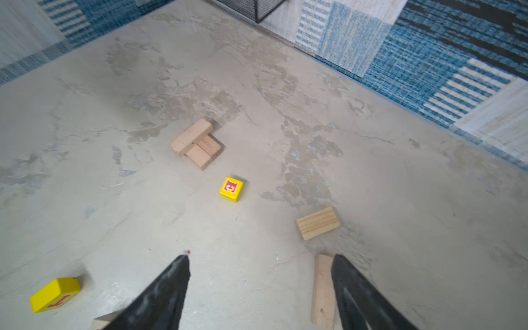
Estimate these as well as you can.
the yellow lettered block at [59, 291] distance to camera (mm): 217
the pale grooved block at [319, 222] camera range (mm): 278
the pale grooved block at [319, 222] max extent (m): 0.060
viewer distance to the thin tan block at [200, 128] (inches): 12.9
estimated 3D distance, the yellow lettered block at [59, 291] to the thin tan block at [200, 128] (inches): 10.2
